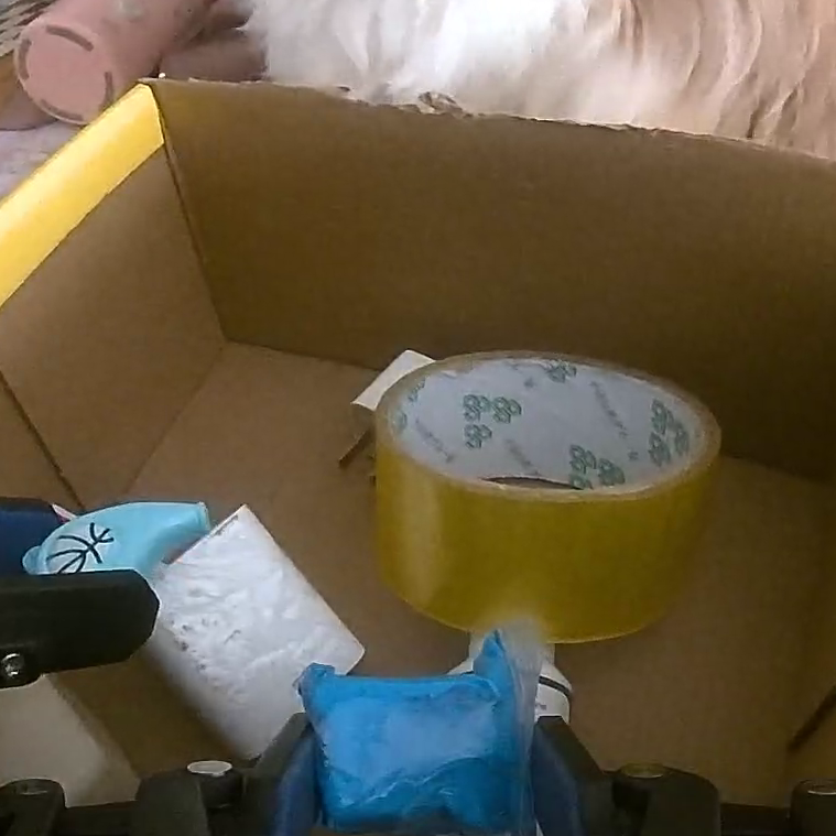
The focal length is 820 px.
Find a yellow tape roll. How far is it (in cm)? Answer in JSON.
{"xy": [542, 496], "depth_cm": 18.0}
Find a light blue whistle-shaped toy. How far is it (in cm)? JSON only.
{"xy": [118, 540], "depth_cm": 15.9}
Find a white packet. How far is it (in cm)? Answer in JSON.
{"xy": [250, 650], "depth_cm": 19.8}
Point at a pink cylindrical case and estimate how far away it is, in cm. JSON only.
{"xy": [118, 28], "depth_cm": 40.2}
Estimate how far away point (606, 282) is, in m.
0.219
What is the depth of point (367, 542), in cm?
25.6
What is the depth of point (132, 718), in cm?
22.7
